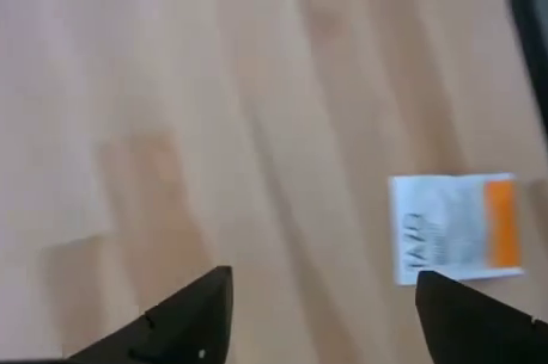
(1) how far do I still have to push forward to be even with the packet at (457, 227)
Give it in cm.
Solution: about 14.1 cm
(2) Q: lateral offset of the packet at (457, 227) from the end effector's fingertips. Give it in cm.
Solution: 9.6 cm to the right
